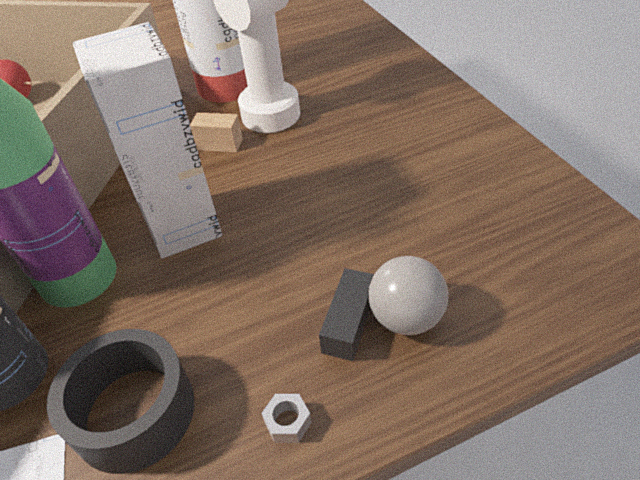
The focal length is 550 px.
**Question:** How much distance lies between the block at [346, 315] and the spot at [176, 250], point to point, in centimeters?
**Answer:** Approx. 20.4 cm.

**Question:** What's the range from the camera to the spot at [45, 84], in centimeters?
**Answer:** Approx. 81.7 cm.

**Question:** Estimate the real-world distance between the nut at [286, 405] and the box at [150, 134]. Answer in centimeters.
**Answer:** Approx. 25.2 cm.

